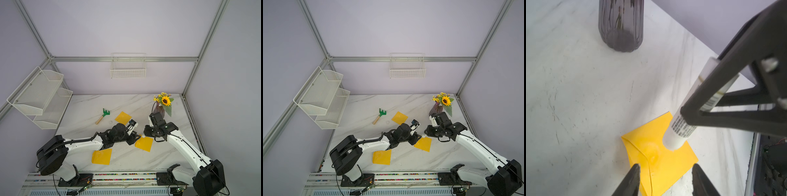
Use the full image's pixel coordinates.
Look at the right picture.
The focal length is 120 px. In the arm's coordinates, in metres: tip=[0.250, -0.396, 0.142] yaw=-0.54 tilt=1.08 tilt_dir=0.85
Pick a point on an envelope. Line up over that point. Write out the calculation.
Envelope: pixel (666, 163)
Where the gripper would land: (643, 178)
Offset right in the image ≈ 0.038 m
Offset up in the image ≈ 0.022 m
Image right, in the arm's axes = (cos(yaw), sin(yaw)) = (cos(-0.54), sin(-0.54)) = (0.858, -0.514)
Image up, in the arm's axes = (-sin(yaw), cos(yaw)) = (0.514, 0.858)
Move = offset right * image right + offset up * image up = 0.038 * (0.858, -0.514) + 0.022 * (0.514, 0.858) = (0.044, -0.001) m
New position = tip + move = (0.250, -0.396) + (0.044, -0.001) = (0.294, -0.397) m
Distance to move = sqrt(0.044^2 + (-0.001)^2) = 0.044 m
Lined up to begin with (within 0.02 m)? 0.044 >= 0.02, so no
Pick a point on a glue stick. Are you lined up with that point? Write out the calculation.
Glue stick: pixel (681, 131)
Where the gripper would land: (643, 178)
Offset right in the image ≈ 0.014 m
Offset up in the image ≈ 0.032 m
Image right, in the arm's axes = (cos(yaw), sin(yaw)) = (cos(-0.54), sin(-0.54)) = (0.858, -0.514)
Image up, in the arm's axes = (-sin(yaw), cos(yaw)) = (0.514, 0.858)
Move = offset right * image right + offset up * image up = 0.014 * (0.858, -0.514) + 0.032 * (0.514, 0.858) = (0.028, 0.020) m
New position = tip + move = (0.250, -0.396) + (0.028, 0.020) = (0.278, -0.376) m
Distance to move = sqrt(0.028^2 + 0.020^2) = 0.034 m
Lined up (within 0.02 m)? 0.034 >= 0.02, so no
